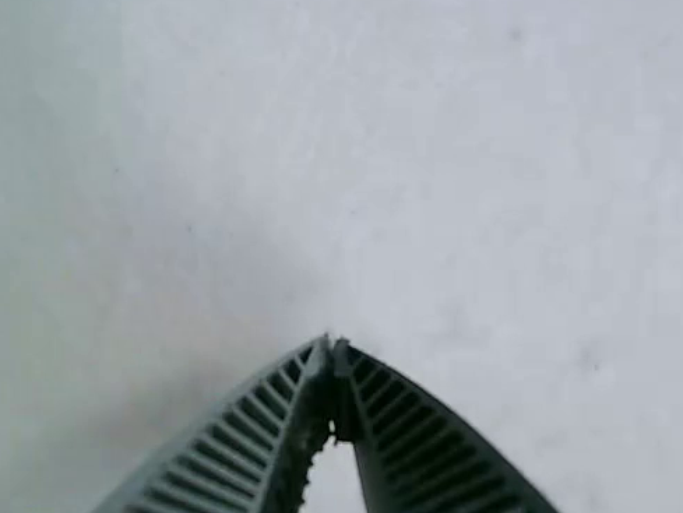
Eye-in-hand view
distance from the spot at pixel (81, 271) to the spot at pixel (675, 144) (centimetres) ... 15.3
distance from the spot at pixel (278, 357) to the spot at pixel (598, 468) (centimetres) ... 8.0
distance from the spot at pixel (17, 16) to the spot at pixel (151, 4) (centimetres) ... 3.2
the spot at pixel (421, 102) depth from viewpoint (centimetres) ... 16.1
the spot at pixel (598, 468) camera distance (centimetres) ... 14.8
